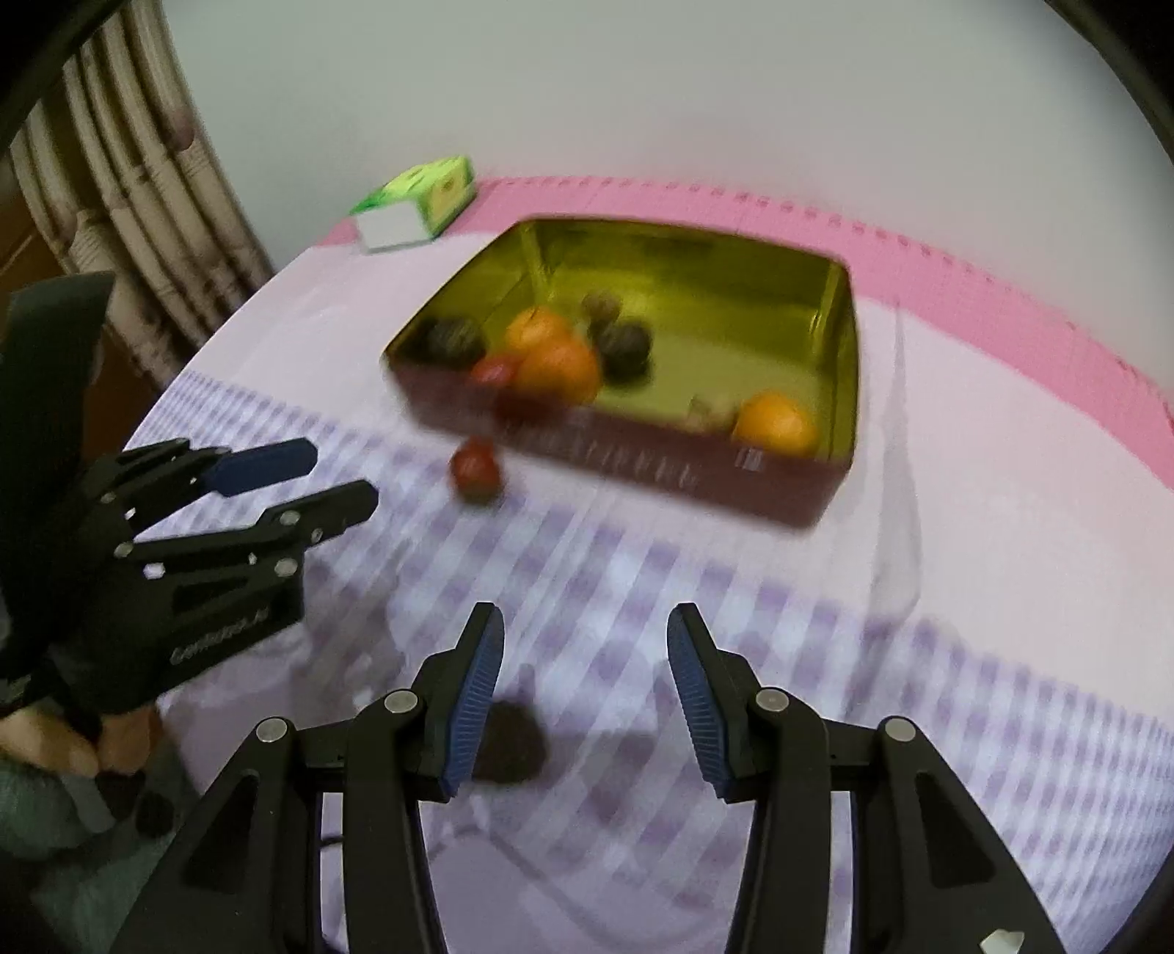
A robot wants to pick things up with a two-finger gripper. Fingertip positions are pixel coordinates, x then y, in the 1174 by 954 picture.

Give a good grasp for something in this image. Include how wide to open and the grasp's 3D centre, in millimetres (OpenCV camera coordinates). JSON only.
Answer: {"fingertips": [[793, 416], [878, 462]], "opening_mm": 47, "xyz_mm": [119, -28, 188]}

